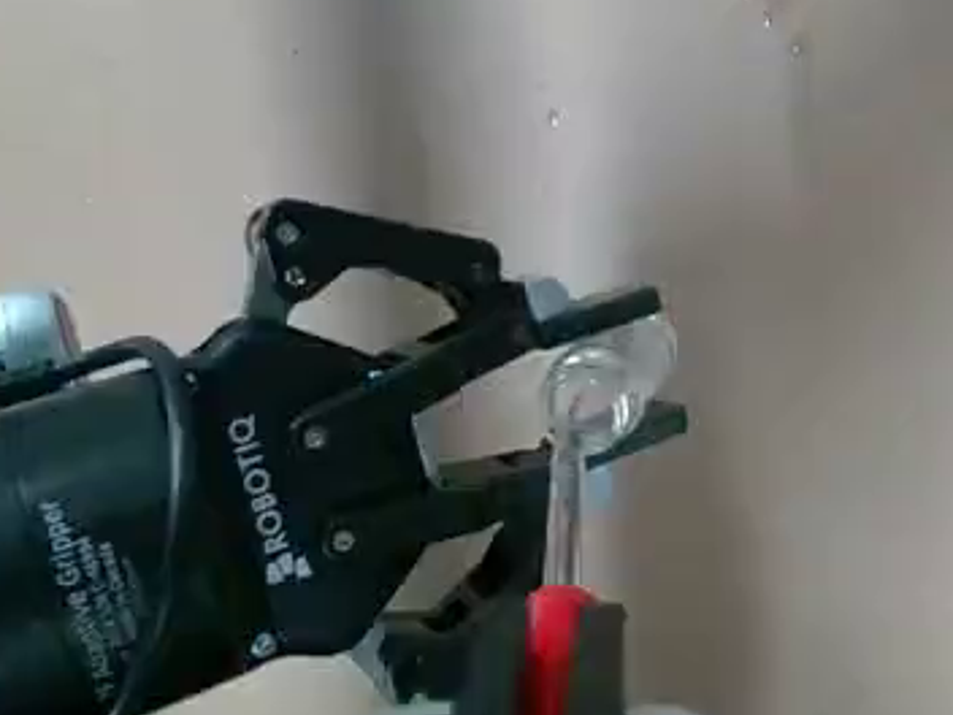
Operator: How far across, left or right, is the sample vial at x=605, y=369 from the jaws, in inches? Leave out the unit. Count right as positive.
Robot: 0.2
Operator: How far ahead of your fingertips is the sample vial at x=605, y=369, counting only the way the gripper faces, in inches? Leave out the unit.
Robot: 3.5
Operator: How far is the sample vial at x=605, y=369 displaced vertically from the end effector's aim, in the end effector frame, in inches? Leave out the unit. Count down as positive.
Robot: -1.0
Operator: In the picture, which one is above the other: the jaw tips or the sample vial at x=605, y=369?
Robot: the sample vial at x=605, y=369
